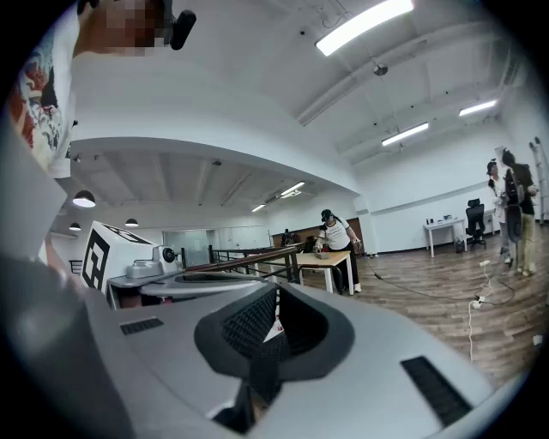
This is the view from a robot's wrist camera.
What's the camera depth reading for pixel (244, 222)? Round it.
about 684 cm

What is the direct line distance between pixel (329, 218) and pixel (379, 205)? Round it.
about 305 cm

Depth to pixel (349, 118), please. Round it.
about 232 cm

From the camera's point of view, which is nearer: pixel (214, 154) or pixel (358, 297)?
pixel (214, 154)

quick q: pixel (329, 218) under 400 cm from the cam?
yep

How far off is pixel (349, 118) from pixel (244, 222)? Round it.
about 615 cm

